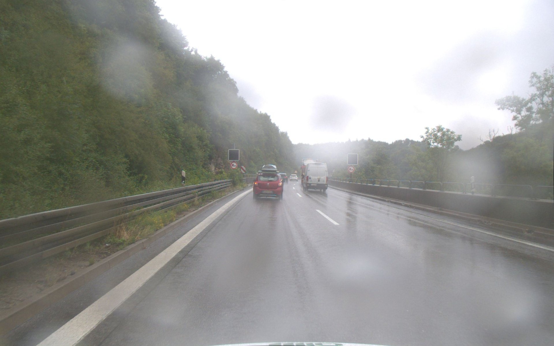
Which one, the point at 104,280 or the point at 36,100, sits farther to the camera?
the point at 36,100

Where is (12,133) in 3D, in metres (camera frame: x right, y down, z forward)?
(-5.36, -0.69, 9.29)

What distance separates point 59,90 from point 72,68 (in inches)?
77.4

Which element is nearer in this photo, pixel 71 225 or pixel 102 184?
pixel 71 225

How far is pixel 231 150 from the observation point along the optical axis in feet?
153

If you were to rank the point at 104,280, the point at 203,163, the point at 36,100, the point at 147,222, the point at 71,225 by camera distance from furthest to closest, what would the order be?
1. the point at 203,163
2. the point at 36,100
3. the point at 147,222
4. the point at 71,225
5. the point at 104,280

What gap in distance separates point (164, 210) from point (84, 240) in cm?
548

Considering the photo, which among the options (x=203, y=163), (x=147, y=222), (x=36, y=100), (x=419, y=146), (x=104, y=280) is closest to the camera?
(x=104, y=280)

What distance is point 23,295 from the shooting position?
5.28 m

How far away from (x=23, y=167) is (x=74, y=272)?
12.1 ft

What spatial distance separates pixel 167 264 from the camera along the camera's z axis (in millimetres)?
7846

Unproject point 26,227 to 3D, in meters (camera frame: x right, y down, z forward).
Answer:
(-3.36, 0.72, 6.13)

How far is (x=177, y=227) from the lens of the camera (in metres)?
12.5

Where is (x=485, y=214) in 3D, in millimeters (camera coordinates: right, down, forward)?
(7277, 1494, 16607)

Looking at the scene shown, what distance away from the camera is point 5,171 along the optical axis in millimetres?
8707

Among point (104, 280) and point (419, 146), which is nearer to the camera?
point (104, 280)

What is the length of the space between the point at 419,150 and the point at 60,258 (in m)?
41.0

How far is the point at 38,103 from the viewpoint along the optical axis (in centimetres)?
1111

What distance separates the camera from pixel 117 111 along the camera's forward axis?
14.4 meters

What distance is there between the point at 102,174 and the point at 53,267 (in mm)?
8291

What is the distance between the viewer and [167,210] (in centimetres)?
1358

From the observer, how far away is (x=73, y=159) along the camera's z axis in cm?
1142

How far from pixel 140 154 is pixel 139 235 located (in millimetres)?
11270
